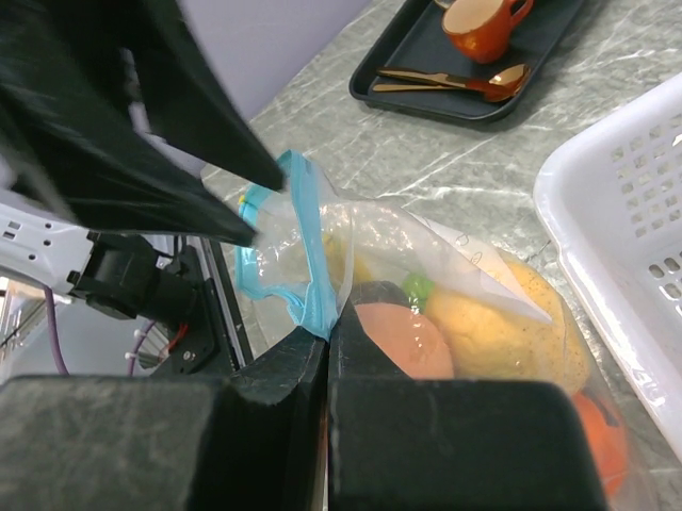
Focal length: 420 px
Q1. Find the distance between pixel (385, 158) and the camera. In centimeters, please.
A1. About 47.3 cm.

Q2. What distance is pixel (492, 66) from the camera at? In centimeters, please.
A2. 44.1 cm from the camera.

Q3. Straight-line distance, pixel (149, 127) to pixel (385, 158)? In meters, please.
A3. Somewhere around 0.300 m.

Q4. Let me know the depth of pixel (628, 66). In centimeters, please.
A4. The camera is 35.4 cm from pixel (628, 66).

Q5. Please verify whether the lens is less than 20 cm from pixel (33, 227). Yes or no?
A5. No.

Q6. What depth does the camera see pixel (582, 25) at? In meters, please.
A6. 0.400 m from the camera.

